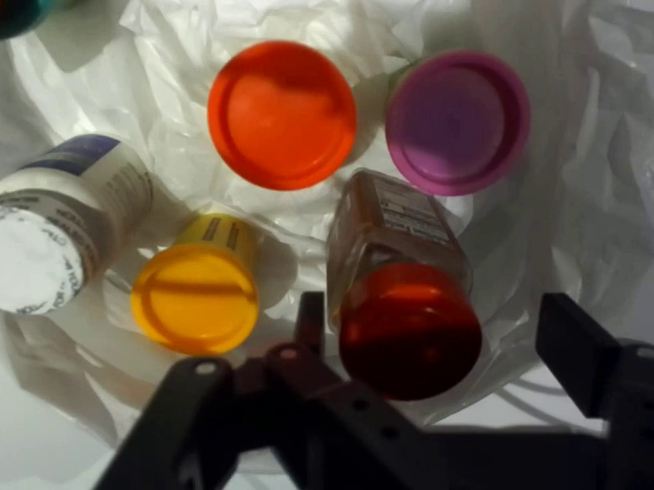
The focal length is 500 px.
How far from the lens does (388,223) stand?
176 mm

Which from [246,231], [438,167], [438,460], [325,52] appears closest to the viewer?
[438,460]

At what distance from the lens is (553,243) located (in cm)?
18.7

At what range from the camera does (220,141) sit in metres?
0.17

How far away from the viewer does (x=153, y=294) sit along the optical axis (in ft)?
0.67

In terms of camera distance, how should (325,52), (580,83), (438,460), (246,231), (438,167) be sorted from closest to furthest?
(438,460), (580,83), (438,167), (325,52), (246,231)

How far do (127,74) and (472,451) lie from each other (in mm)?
192

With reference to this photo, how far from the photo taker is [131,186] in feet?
0.68

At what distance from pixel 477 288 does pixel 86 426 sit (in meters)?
0.18

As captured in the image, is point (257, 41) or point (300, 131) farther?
point (257, 41)

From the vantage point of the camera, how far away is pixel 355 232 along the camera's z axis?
182 mm

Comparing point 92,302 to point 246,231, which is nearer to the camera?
point 92,302

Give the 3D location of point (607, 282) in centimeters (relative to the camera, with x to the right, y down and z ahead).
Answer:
(10.0, 1.3, 17.5)

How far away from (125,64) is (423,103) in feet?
0.40

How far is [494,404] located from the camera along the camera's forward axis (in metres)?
0.31

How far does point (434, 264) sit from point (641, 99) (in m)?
0.08

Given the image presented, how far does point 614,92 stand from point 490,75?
0.128 feet

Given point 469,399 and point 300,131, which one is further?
point 469,399

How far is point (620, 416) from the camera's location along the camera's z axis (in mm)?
89

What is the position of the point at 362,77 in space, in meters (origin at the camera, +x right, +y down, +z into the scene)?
(0.015, -0.070, 0.208)

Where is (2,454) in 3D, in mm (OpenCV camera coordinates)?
(-208, 135, 327)

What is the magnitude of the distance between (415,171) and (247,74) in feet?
0.22

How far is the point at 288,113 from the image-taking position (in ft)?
0.57
